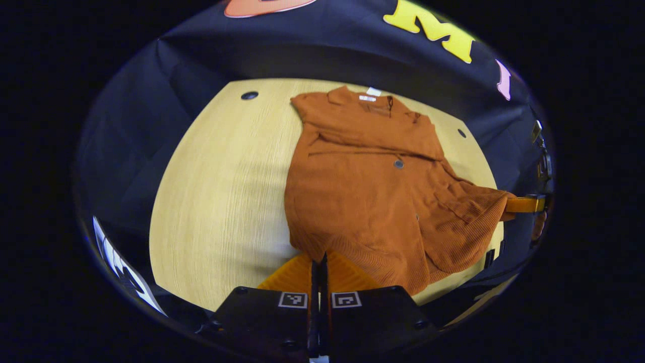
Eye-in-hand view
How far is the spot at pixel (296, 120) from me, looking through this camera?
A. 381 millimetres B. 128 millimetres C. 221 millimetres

A. 381 millimetres

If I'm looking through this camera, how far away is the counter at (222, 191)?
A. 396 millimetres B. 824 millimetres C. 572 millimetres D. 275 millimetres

D. 275 millimetres

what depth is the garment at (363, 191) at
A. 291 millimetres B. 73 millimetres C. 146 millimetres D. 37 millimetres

A. 291 millimetres

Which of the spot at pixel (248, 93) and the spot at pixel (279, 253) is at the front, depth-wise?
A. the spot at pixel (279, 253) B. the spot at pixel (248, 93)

A. the spot at pixel (279, 253)

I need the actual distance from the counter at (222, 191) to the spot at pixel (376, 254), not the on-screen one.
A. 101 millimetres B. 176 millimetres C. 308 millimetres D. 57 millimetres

C. 308 millimetres

